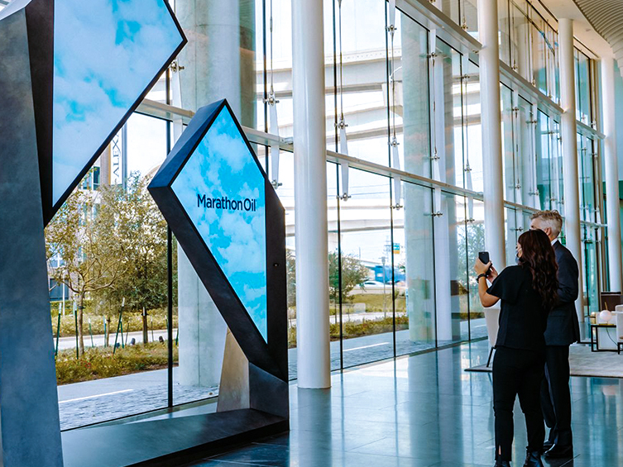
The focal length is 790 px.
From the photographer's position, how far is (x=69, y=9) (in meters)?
4.98

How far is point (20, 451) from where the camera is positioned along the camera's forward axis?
4574 millimetres

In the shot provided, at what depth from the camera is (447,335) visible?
15722mm

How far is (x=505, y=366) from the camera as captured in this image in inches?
195

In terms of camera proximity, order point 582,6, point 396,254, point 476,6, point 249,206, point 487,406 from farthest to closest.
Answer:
point 582,6 → point 476,6 → point 396,254 → point 487,406 → point 249,206

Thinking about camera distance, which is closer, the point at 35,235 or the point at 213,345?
the point at 35,235

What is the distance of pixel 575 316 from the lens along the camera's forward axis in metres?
5.79

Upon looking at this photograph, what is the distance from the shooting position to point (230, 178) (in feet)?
20.9

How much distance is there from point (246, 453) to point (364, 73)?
7.97m

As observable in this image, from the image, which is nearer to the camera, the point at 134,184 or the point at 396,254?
the point at 134,184

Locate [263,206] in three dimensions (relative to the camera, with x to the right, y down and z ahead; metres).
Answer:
(-0.42, -0.24, 6.84)

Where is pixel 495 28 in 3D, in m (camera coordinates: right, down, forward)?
(3.78, -4.24, 16.42)

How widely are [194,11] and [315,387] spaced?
187 inches

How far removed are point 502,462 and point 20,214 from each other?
335cm

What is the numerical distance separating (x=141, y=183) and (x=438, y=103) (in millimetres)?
8863

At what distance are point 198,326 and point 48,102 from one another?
4.89 meters

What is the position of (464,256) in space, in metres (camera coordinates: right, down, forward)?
(3.18, 0.48, 16.62)

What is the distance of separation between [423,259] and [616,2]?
31.3 ft

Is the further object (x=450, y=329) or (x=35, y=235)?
(x=450, y=329)

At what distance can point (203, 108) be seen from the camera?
251 inches

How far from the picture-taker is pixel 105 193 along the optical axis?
7712mm

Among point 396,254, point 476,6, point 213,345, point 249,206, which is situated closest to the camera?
point 249,206

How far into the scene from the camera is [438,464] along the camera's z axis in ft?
18.1
